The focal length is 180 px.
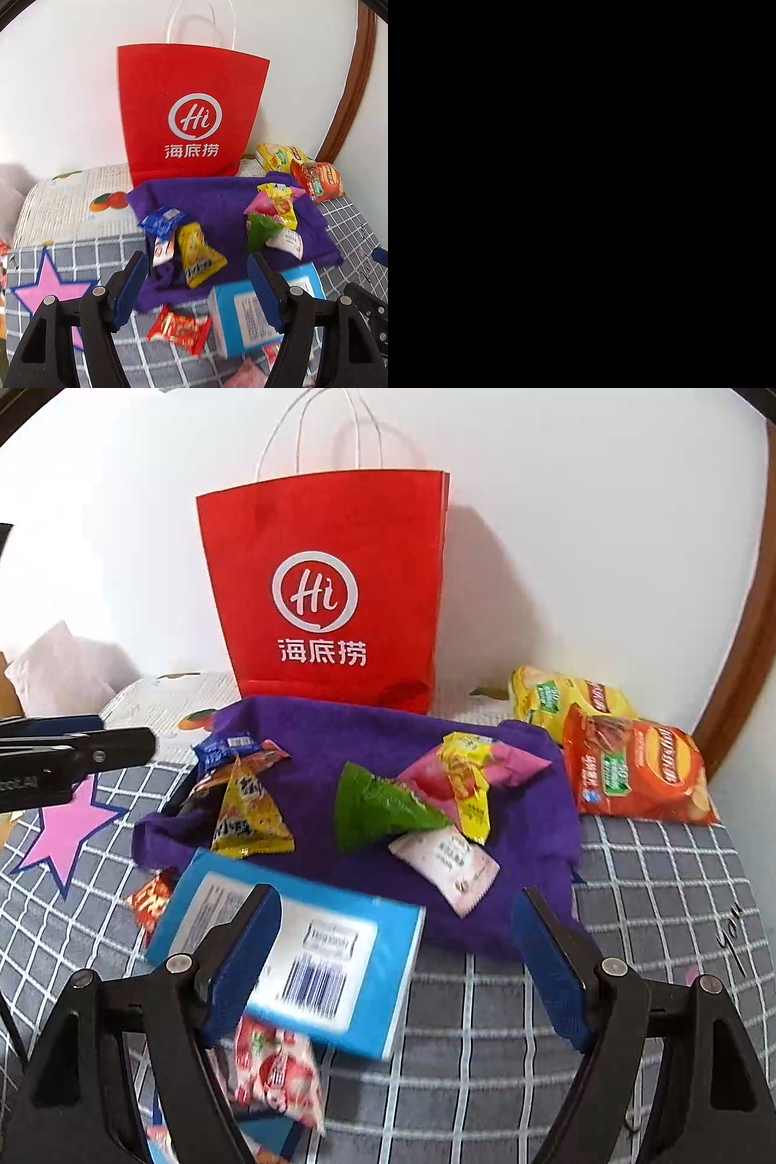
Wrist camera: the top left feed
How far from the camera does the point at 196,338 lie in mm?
170

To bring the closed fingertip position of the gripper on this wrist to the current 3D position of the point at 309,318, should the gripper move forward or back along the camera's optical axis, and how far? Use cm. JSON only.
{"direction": "back", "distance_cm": 7.8}

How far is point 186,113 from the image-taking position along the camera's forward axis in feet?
0.847

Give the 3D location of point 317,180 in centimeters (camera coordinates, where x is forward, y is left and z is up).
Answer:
(37.6, -30.1, 3.9)

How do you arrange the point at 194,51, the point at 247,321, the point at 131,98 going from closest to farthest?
the point at 247,321 < the point at 194,51 < the point at 131,98

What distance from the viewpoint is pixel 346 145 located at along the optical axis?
503 mm

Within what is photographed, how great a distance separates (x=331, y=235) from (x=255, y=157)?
292mm

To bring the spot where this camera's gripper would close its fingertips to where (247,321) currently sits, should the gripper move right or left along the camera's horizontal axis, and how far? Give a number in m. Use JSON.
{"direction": "right", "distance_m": 0.056}

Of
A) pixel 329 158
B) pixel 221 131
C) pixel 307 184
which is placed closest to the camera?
pixel 221 131

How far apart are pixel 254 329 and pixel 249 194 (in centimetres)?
26.2

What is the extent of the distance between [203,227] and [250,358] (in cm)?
22.4

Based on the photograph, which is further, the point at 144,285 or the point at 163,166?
the point at 163,166

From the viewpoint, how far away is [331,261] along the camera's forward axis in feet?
0.816

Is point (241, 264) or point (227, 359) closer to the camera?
point (227, 359)

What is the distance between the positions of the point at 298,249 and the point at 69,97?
52.6 cm

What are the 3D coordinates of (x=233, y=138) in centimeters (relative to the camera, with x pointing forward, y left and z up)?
(31.6, -7.1, 10.0)

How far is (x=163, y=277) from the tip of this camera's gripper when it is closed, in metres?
0.109

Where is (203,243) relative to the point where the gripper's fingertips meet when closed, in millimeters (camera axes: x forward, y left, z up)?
(103, -11, -20)

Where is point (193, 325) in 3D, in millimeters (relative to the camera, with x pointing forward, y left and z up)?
(181, 1, -159)

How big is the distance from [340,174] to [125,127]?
2.451 feet

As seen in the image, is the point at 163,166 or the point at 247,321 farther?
the point at 163,166

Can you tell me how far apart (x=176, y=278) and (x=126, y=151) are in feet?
0.699

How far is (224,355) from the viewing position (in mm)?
138

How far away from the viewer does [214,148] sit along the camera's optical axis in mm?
322

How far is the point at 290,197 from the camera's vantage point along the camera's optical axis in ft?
1.006

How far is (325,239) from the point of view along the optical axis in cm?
27.9

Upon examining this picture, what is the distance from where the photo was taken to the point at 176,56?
0.190 m
